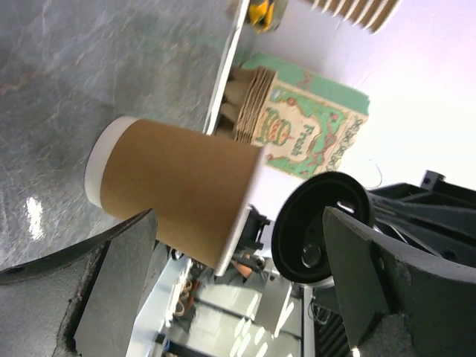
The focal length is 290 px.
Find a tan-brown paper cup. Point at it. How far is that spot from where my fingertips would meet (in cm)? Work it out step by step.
Where the fingertips would meet: pixel (238, 216), depth ≈ 14.9 cm
Tan-brown paper cup: pixel (195, 178), depth ≈ 15.3 cm
Ahead = object depth − fingertip depth = 15.3 − 14.9 = 0.4 cm
Right of the fingertips ≈ -2.3 cm
Down from the fingertips ≈ -1.9 cm
Total distance = √(ahead² + right² + down²) = √(0.4² + (-2.3)² + (-1.9)²) = 3.0 cm
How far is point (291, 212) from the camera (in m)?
0.241
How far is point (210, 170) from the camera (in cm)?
15.5
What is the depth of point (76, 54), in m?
0.123
